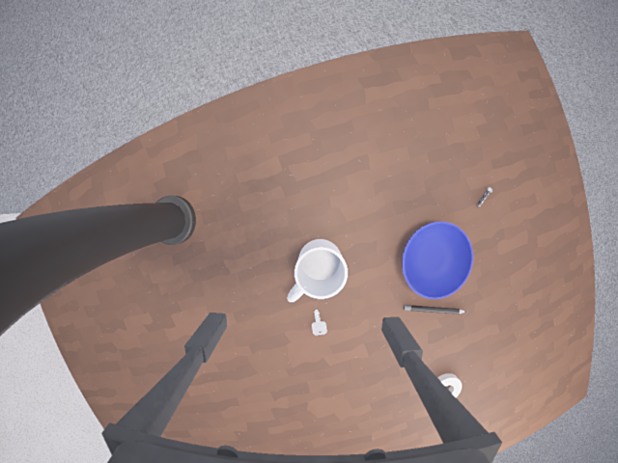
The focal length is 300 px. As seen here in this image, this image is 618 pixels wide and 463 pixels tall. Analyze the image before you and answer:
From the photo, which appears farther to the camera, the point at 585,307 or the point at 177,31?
the point at 177,31

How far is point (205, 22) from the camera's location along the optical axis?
3.851 ft

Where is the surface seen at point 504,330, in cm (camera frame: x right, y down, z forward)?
(41.7, 21.1, 52.4)

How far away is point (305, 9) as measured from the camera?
116.0 cm

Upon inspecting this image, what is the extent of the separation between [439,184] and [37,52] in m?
2.488

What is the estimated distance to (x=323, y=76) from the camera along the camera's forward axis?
490mm

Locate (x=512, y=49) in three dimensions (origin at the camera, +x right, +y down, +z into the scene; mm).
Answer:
(447, -400, 469)

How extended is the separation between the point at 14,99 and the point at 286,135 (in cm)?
225.1

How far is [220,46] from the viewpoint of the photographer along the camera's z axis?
118.6cm

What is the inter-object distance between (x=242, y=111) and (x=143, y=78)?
1138 mm

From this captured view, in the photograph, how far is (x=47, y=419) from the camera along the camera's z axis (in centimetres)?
42.1

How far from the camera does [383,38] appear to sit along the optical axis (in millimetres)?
1166

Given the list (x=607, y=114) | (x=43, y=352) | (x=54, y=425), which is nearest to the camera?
(x=54, y=425)

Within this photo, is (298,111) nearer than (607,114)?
Yes

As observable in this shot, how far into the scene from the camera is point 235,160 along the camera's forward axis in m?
0.507

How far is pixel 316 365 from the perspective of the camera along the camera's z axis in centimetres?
53.7

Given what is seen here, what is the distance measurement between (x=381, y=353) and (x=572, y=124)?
171.2cm
